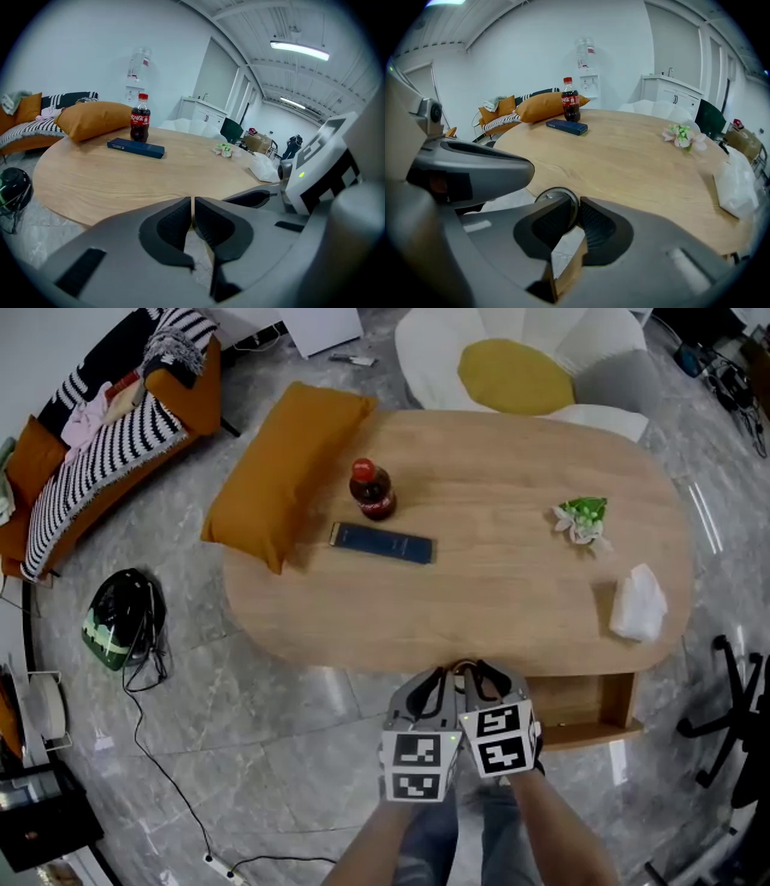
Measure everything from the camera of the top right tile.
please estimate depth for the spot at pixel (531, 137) 11.2in
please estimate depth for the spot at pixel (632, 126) 10.6in
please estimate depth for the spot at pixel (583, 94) 44.9in
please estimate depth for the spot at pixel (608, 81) 46.7in
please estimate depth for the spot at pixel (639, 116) 13.5in
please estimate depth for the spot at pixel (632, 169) 5.5in
